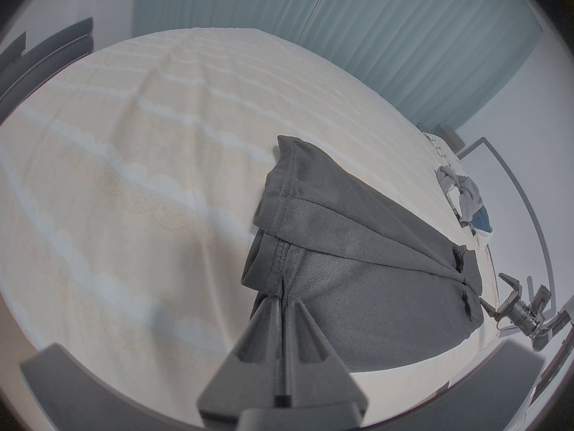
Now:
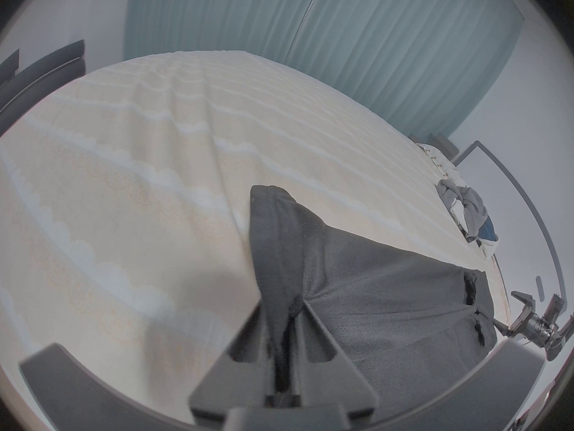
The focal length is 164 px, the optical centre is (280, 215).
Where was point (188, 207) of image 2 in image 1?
[236, 146]
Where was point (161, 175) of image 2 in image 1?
[212, 124]
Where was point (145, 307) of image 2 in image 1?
[208, 205]
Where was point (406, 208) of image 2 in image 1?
[402, 179]
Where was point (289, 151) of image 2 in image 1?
[306, 119]
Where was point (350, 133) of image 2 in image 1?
[358, 113]
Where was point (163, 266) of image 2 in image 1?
[221, 179]
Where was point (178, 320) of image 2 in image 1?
[233, 214]
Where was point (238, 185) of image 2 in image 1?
[271, 137]
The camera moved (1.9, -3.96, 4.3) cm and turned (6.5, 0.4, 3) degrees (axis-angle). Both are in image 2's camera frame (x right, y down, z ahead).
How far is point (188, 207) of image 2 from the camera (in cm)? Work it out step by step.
Match in image 1: (236, 146)
Lens distortion: too large to triangulate
Estimated depth ≈ 10.3 cm
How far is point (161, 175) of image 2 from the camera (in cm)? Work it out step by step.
Match in image 1: (212, 124)
Lens distortion: too large to triangulate
Estimated depth ≈ 10.8 cm
